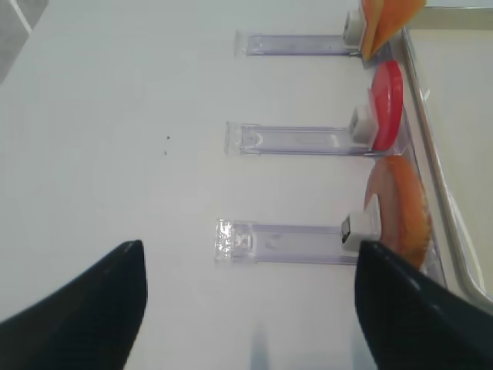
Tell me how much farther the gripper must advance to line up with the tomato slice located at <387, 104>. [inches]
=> 8.7 in
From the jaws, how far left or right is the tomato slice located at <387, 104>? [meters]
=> right: 0.122 m
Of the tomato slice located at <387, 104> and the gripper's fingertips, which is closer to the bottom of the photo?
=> the gripper's fingertips
